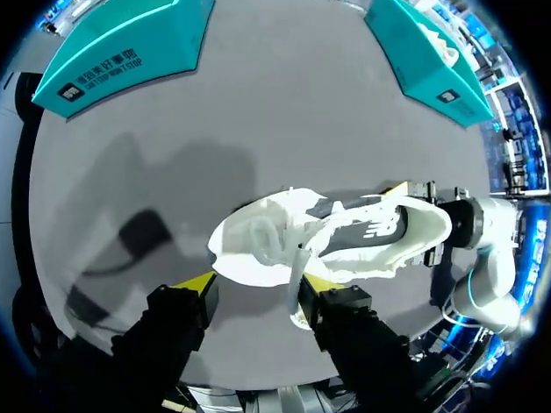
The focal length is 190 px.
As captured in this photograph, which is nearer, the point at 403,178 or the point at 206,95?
the point at 206,95

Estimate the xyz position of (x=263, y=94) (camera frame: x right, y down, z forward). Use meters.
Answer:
(-0.016, -0.166, 0.238)

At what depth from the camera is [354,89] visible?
0.843ft

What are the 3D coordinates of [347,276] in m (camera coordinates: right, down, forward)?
(0.083, 0.080, 0.192)

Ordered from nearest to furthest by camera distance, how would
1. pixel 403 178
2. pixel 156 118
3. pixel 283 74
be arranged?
pixel 156 118 < pixel 283 74 < pixel 403 178

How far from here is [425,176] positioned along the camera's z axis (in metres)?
0.28

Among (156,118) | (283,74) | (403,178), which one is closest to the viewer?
(156,118)

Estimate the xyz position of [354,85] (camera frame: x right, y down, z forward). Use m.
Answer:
(0.142, -0.214, 0.257)

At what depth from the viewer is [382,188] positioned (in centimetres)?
26.4

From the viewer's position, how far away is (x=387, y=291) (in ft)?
0.89

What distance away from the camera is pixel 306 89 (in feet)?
0.81

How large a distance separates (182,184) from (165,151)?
58 mm

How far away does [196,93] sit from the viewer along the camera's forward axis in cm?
22.5

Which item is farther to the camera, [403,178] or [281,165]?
[403,178]

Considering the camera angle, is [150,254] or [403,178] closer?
[150,254]

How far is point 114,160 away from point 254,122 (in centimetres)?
23.6

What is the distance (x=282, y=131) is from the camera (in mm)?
243

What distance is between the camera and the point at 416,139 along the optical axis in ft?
0.91

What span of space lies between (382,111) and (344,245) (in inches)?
9.84

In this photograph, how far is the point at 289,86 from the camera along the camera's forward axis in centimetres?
24.3

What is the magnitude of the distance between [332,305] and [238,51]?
35.9 centimetres

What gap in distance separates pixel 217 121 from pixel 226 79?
7.8 centimetres

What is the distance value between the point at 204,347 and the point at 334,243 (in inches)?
10.71
